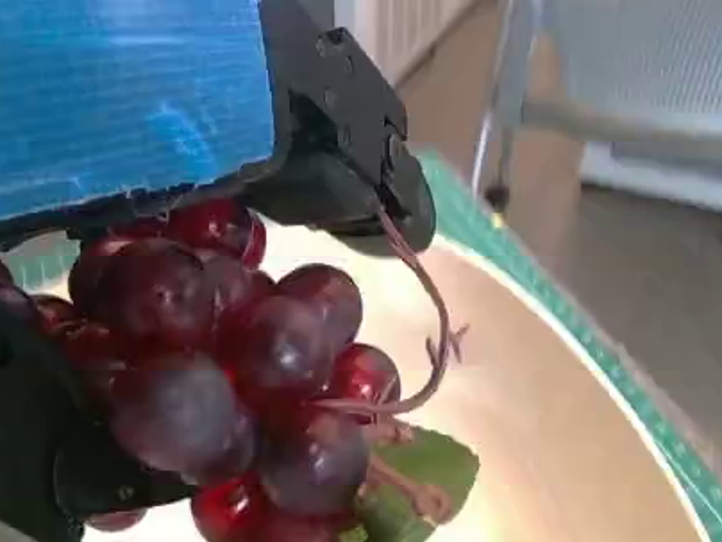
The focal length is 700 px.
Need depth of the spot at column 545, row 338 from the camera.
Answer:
Depth: 25.6 centimetres.
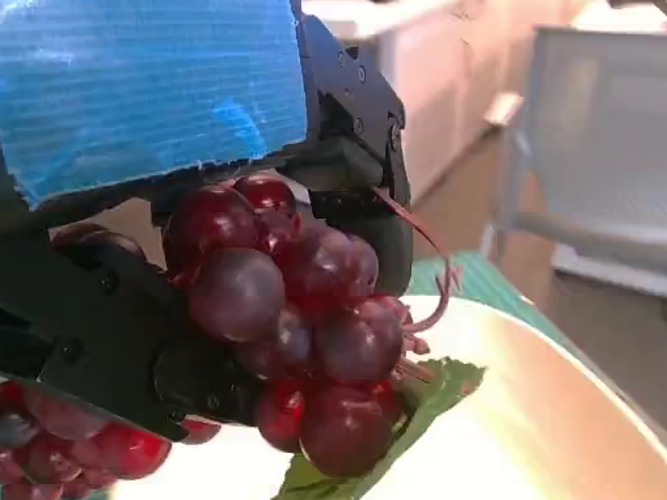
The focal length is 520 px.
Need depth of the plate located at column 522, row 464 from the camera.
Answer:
Depth: 27.6 centimetres.
